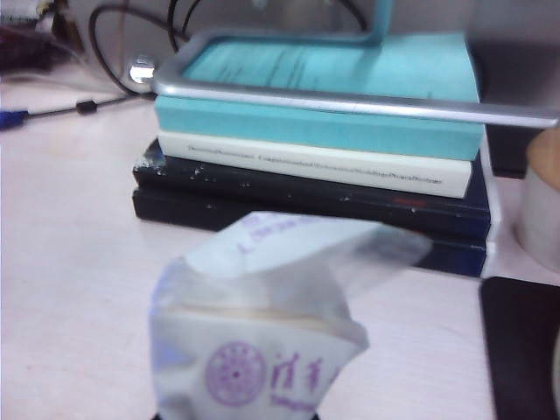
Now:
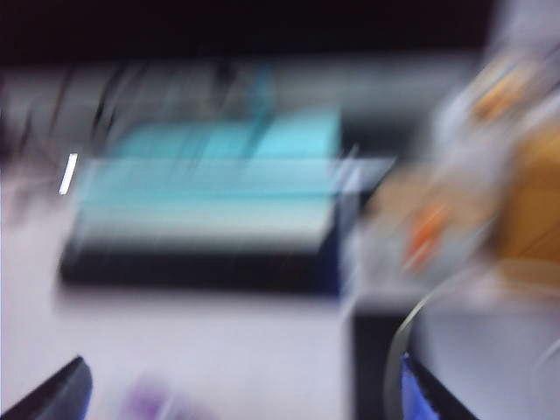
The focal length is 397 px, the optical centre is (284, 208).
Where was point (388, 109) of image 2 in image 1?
[533, 33]
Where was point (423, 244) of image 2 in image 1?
out of view
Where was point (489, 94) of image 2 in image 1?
out of view
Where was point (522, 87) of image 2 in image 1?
out of view
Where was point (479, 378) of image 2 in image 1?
out of view
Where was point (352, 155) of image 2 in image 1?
hidden
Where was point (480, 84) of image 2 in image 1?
out of view
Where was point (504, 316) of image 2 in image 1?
out of view
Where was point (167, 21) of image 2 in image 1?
out of view
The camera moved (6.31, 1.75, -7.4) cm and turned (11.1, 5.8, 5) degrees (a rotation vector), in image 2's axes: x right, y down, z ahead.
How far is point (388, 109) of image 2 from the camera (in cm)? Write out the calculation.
Match in image 1: (533, 33)
Lens distortion: small
Corrected for the turn = (533, 33) rotated by (-11.1, -5.8, -5) degrees = (456, 108)
Parallax in x = 456 - 388 = 68 px
Pixels from centre = 456 - 284 = 172 px
Depth = (focal length · move right - pixels from centre · move ahead) / parallax = (397 · 6.31 - 172 · (-7.4)) / 68 = (2505.07 - (-1272.8)) / 68 = 3777.87 / 68 = 55.6 cm
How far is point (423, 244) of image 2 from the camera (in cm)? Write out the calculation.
Match in image 1: out of view, so can't triangulate
Estimated depth ≈ 32.4 cm
